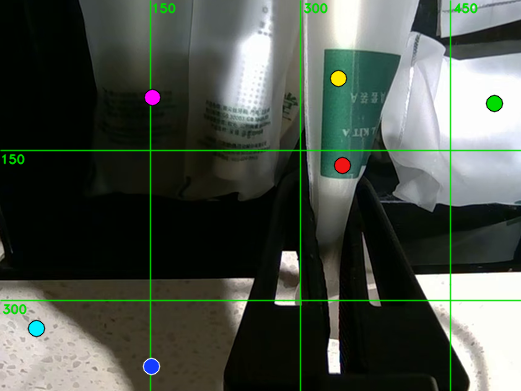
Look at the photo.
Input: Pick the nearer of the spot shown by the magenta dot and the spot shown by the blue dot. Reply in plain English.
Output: Of the spot shown by the magenta dot and the spot shown by the blue dot, nearest the camera position is the spot shown by the magenta dot.
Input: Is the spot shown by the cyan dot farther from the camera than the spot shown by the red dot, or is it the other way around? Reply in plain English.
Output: Given the spot shown by the cyan dot and the spot shown by the red dot, the farther one from the lens is the spot shown by the cyan dot.
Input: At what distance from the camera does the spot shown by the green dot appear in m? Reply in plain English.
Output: The camera is separated from the spot shown by the green dot by 0.135 metres.
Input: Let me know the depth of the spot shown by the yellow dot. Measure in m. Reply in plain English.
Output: Measured from the camera, the spot shown by the yellow dot is 0.088 metres away.
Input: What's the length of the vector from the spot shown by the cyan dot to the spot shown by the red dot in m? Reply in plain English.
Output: The estimated distance from the spot shown by the red dot to the spot shown by the cyan dot is 0.176 metres.
